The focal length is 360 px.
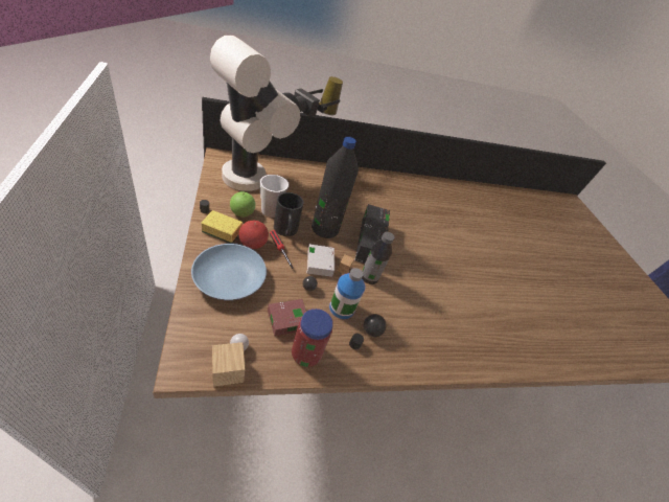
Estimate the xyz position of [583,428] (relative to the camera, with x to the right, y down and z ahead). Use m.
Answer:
(1.264, 0.898, 1.829)

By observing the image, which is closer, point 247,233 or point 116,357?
point 247,233

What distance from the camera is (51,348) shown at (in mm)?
855

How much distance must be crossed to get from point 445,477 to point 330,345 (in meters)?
1.101

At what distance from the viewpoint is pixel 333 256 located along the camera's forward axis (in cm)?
101.8

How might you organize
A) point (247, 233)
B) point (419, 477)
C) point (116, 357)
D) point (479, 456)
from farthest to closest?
point (479, 456)
point (419, 477)
point (116, 357)
point (247, 233)

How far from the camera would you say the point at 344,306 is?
0.878 metres

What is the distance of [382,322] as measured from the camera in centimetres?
86.9

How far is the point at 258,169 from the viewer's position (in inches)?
47.32

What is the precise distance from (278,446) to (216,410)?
0.967ft

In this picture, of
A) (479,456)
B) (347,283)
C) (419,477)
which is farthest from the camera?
(479,456)

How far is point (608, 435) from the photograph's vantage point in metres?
1.833

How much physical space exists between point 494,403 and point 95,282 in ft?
5.962

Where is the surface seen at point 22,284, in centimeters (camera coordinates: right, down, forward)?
(-62.7, 6.8, 72.5)

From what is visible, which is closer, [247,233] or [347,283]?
[347,283]

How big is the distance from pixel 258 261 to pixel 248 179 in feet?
1.116

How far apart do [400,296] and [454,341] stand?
0.592 ft

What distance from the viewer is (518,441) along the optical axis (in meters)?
1.704

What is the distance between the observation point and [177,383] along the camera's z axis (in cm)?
72.3

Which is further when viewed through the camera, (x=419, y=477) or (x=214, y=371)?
(x=419, y=477)

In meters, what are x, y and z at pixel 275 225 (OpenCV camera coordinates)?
(-0.174, -0.075, 1.061)

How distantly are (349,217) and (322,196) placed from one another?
20.8 cm

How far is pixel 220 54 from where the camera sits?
897 mm
